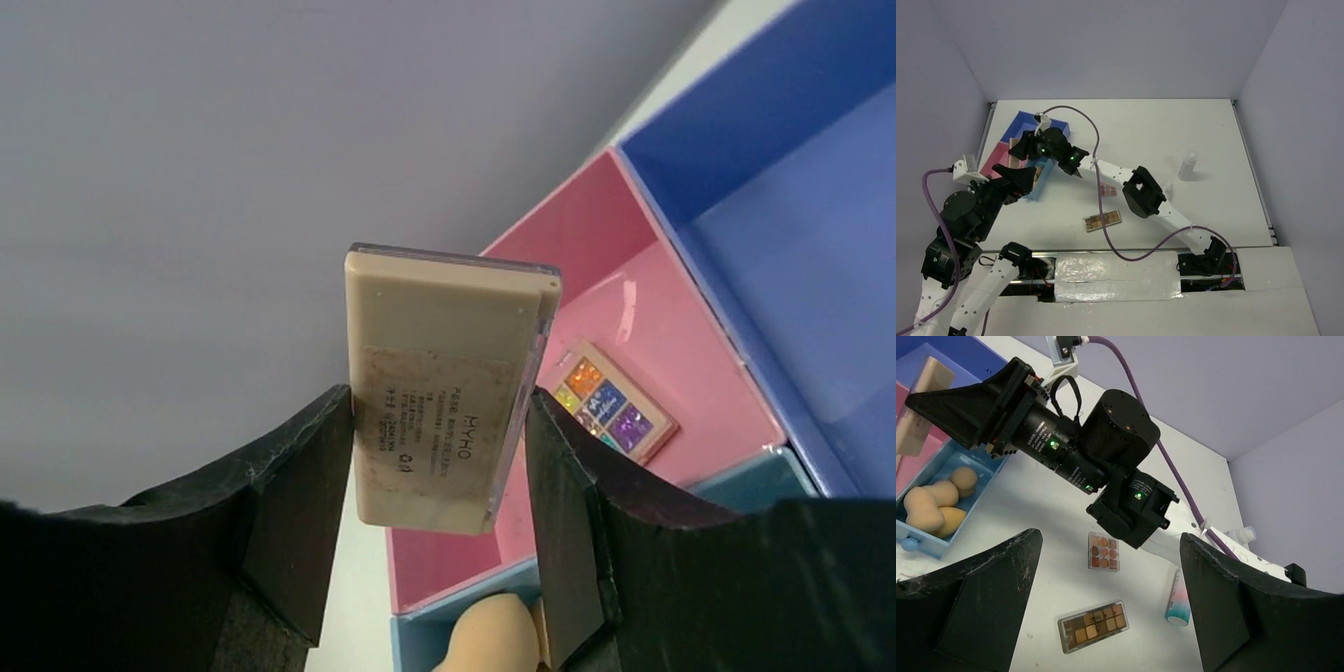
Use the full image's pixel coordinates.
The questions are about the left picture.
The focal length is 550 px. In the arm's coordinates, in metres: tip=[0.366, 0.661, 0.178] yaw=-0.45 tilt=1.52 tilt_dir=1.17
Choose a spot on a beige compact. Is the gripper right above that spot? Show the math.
Beige compact: pixel (446, 375)
Spot straight below the gripper: (438, 402)
Offset right in the image ≈ 0.015 m
Offset up in the image ≈ -0.004 m
Image right, in the arm's axes = (cos(yaw), sin(yaw)) = (cos(-0.45), sin(-0.45)) = (0.900, -0.435)
Image up, in the arm's axes = (-sin(yaw), cos(yaw)) = (0.435, 0.900)
Move = offset right * image right + offset up * image up = 0.015 * (0.900, -0.435) + (-0.004) * (0.435, 0.900) = (0.012, -0.010) m
New position = tip + move = (0.366, 0.661) + (0.012, -0.010) = (0.378, 0.651) m
Distance to move = sqrt(0.012^2 + (-0.010)^2) = 0.016 m
Lined up (within 0.02 m)? 0.016 < 0.02, so yes
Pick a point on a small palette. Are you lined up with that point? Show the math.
Small palette: pixel (605, 408)
Spot straight below the gripper: (438, 402)
Offset right in the image ≈ -0.020 m (measured in the arm's xy plane; from this camera angle, the point appears right of the landing spot)
Offset up in the image ≈ 0.057 m
Image right, in the arm's axes = (cos(yaw), sin(yaw)) = (cos(-0.45), sin(-0.45)) = (0.900, -0.435)
Image up, in the arm's axes = (-sin(yaw), cos(yaw)) = (0.435, 0.900)
Move = offset right * image right + offset up * image up = -0.020 * (0.900, -0.435) + 0.057 * (0.435, 0.900) = (0.007, 0.060) m
New position = tip + move = (0.366, 0.661) + (0.007, 0.060) = (0.373, 0.721) m
Distance to move = sqrt(0.007^2 + 0.060^2) = 0.060 m
Lined up (within 0.02 m)? 0.060 >= 0.02, so no
